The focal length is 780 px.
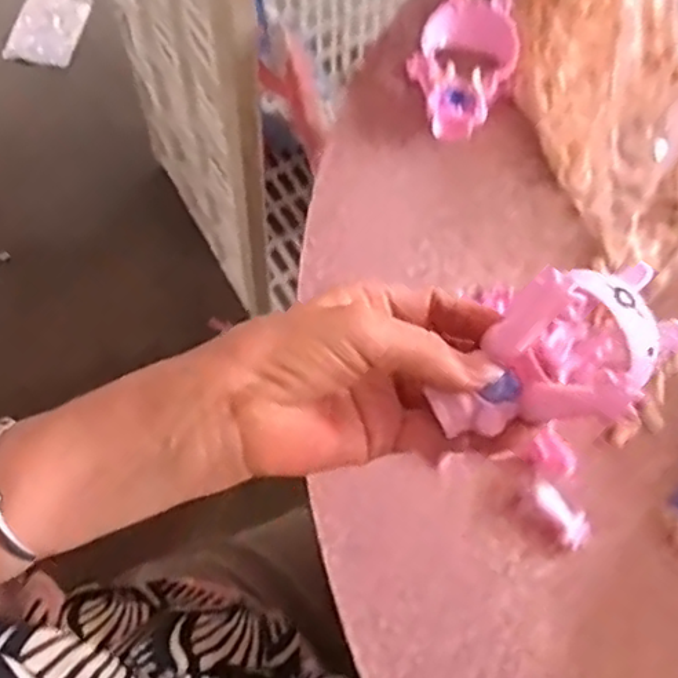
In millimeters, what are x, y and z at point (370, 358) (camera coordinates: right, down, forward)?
(11, 7, 298)

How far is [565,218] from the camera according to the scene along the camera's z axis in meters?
0.510

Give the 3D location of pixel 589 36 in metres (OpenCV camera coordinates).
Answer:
(0.161, -0.196, 0.511)

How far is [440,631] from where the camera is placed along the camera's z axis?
0.410 metres

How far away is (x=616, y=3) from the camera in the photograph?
51.7 centimetres

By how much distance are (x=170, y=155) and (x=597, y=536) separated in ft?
3.030

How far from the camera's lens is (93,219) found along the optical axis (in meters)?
1.361

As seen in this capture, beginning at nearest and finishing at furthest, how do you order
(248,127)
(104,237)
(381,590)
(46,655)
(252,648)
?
(46,655) → (381,590) → (252,648) → (248,127) → (104,237)

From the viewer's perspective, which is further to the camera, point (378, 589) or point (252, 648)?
point (252, 648)

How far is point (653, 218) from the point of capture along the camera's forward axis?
19.76 inches

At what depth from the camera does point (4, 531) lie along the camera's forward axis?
31.4cm

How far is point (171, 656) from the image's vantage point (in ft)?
1.436

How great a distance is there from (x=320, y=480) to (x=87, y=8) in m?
1.409

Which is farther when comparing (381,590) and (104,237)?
(104,237)

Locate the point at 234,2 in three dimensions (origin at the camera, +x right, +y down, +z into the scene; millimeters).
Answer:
(-76, -247, 555)

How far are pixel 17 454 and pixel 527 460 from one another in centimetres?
27.0

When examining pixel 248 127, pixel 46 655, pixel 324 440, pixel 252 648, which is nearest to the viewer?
pixel 46 655

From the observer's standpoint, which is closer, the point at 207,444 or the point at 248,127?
the point at 207,444

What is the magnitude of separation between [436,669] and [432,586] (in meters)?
0.039

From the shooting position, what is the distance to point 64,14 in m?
1.504

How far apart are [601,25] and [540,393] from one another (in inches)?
12.73

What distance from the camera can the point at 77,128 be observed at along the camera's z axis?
1433 millimetres

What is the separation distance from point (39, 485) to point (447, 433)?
0.556 ft
